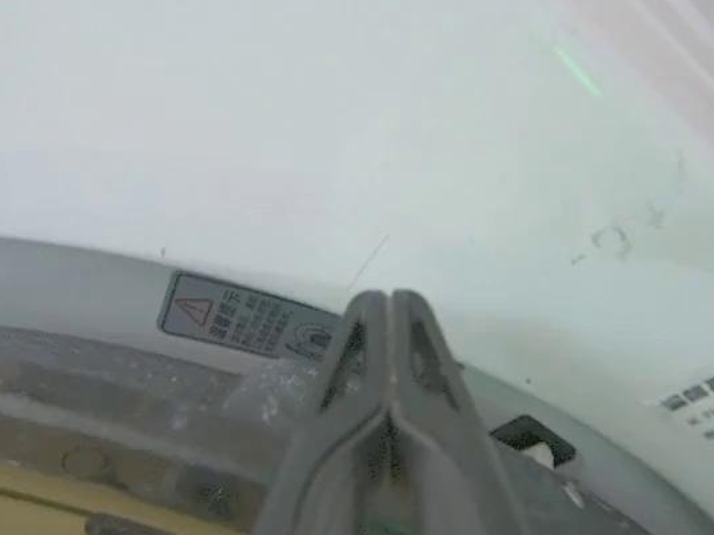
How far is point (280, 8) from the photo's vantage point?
103 millimetres

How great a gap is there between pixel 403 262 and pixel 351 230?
0.041 feet

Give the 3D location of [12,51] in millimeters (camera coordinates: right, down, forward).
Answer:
(-61, -39, 118)

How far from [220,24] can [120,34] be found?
0.060ft

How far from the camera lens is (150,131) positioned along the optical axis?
123mm

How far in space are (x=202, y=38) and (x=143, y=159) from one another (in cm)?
3.0

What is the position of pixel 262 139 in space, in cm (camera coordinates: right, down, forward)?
(-1.7, -2.3, 12.0)

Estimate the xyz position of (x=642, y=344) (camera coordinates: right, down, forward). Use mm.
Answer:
(59, 16, 134)

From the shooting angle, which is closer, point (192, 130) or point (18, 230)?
point (192, 130)

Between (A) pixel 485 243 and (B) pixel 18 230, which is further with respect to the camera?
(B) pixel 18 230

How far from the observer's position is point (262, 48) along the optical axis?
0.356 feet

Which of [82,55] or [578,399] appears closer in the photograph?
[82,55]

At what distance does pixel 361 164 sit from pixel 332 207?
0.038 feet

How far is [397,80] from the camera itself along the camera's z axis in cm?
10.7

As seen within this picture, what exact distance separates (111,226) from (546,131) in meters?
0.090

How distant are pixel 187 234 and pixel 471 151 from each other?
6.1cm

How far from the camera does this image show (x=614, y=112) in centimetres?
10.5

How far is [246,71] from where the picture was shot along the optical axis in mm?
112

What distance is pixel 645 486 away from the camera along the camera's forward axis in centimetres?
15.8

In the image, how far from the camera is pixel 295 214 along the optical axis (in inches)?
5.09

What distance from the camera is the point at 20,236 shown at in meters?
0.149
